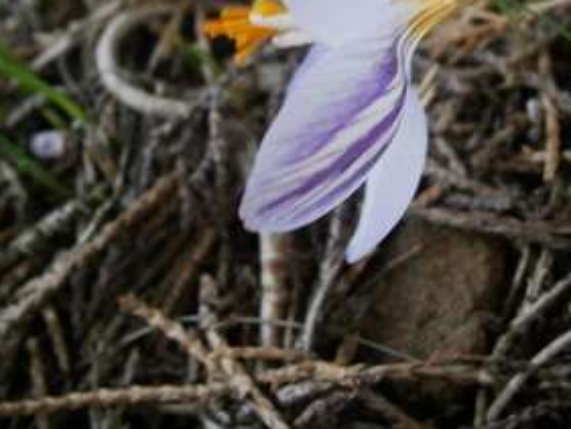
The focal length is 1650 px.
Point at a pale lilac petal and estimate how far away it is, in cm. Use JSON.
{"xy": [326, 133], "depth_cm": 23.9}
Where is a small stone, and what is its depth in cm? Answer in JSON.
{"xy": [437, 297], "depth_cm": 30.2}
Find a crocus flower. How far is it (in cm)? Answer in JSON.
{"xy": [370, 27], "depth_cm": 24.4}
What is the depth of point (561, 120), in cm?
31.7
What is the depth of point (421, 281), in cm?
30.5
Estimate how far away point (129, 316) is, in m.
0.32
